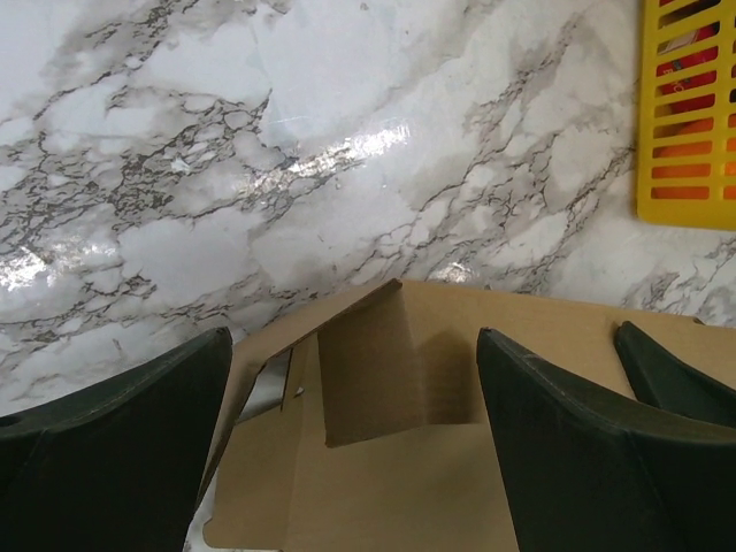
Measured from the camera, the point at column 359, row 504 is 260 mm away.
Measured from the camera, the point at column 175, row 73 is 203 mm away.
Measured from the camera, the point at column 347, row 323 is 191 mm away.
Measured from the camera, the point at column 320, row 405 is 247 mm away.
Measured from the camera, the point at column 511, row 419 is 114 mm away.
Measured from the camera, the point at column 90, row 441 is 76 mm away.
